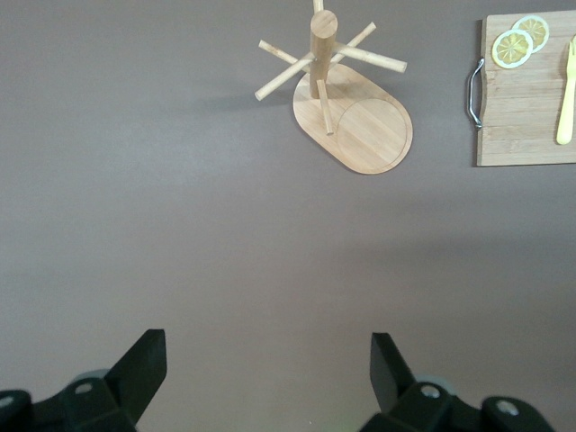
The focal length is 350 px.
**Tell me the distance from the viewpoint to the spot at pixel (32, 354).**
69.0 cm from the camera.

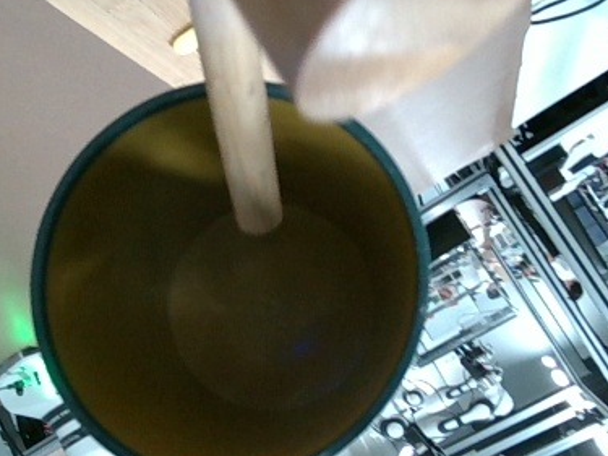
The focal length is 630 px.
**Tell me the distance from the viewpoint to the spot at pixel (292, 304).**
17.0 cm from the camera.

